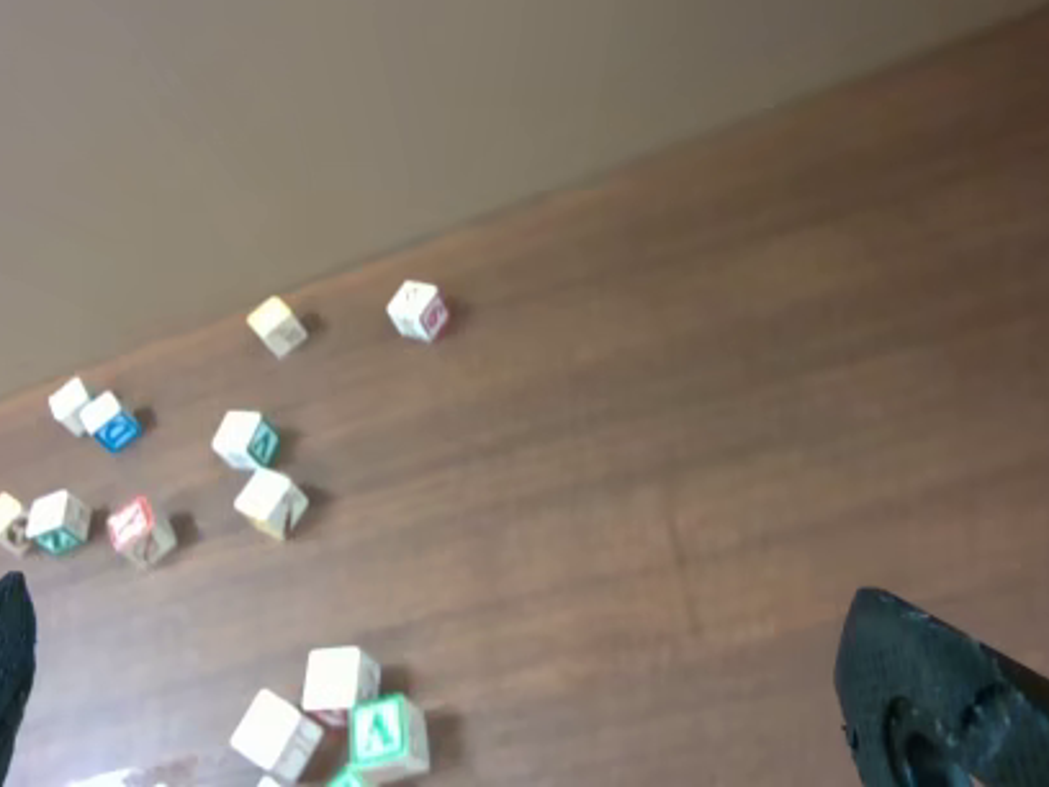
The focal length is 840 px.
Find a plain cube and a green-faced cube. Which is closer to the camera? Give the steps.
Plain cube: pixel (420, 312), depth: about 59.8 cm
Green-faced cube: pixel (389, 726), depth: about 40.5 cm
Comparison: 40.5 < 59.8
Closer: green-faced cube
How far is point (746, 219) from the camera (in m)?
0.58
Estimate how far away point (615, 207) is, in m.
0.64
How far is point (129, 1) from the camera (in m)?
0.54
